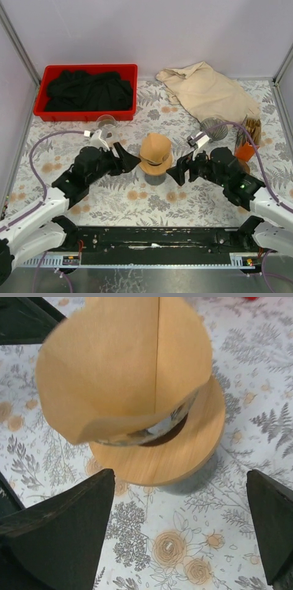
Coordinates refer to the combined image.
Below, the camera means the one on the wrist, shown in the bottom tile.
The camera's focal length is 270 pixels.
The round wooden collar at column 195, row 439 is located 7 cm from the end effector's fingertips.
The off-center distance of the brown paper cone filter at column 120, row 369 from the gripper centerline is 4 cm to the left.
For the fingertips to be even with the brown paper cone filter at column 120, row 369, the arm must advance 9 cm.
